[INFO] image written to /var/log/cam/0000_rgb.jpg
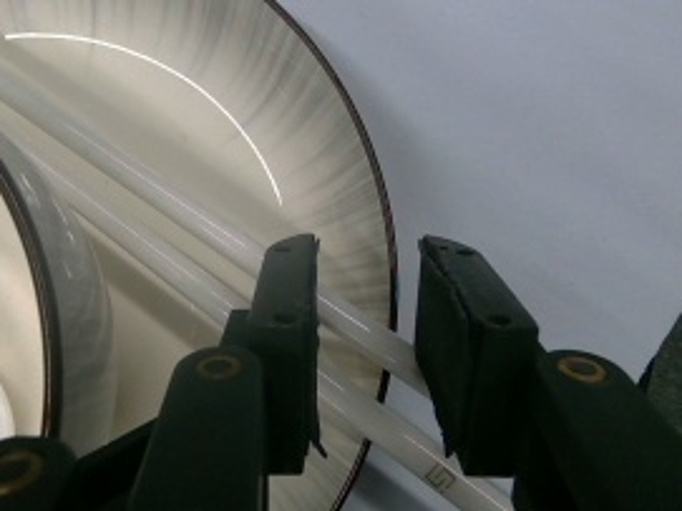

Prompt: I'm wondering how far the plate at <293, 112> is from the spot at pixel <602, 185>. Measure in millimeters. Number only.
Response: 91

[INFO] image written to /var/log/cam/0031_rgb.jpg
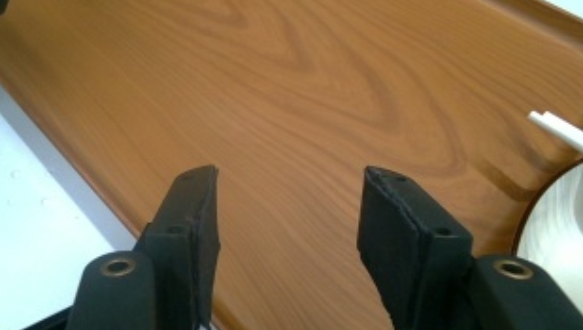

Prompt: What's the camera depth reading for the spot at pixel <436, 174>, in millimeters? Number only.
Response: 193

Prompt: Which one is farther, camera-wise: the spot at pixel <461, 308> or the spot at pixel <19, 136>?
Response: spot at pixel <19, 136>

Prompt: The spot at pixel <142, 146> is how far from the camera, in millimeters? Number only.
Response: 187

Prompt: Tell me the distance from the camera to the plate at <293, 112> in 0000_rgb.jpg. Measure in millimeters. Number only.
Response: 132

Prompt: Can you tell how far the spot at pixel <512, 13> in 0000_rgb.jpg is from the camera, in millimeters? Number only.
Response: 161

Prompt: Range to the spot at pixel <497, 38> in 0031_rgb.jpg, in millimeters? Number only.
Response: 254

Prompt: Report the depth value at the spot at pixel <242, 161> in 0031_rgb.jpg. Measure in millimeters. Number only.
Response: 188

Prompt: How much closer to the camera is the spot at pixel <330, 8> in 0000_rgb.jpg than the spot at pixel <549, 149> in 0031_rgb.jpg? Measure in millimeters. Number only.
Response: 52

